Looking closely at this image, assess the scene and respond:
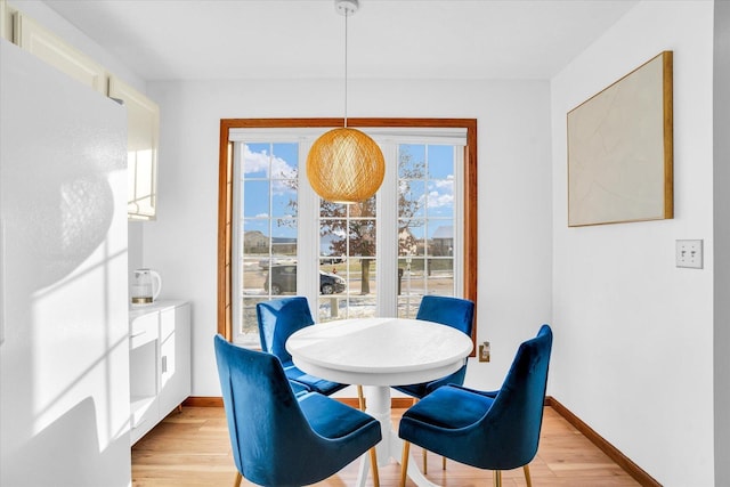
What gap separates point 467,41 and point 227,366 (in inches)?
85.9

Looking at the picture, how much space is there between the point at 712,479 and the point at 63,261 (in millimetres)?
2391

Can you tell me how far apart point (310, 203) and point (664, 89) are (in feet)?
7.01

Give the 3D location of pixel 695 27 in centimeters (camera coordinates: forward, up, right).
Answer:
(168, 89, 137)

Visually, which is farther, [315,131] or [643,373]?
[315,131]

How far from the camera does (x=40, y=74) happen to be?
0.95 meters

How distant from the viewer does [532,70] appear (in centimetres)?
278

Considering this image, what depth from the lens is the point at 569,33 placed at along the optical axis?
2318mm

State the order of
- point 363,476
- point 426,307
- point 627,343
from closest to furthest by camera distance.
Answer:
point 363,476 < point 627,343 < point 426,307

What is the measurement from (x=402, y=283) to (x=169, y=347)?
163 centimetres

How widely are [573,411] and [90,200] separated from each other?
2879mm

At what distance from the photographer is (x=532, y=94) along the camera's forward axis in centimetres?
293

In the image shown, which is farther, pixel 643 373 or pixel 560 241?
pixel 560 241

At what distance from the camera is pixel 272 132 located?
2.94m

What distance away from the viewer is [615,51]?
7.30ft

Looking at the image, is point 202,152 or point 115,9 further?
point 202,152

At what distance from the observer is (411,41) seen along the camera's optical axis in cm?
239

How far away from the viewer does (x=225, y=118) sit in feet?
9.62

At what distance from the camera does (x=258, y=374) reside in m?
1.29

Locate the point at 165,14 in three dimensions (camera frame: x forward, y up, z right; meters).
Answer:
(2.11, 1.19, -1.03)

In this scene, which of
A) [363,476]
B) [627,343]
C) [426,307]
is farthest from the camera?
[426,307]

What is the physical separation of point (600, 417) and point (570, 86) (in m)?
2.07

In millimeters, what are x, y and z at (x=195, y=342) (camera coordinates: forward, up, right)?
(2936, -717, -1223)
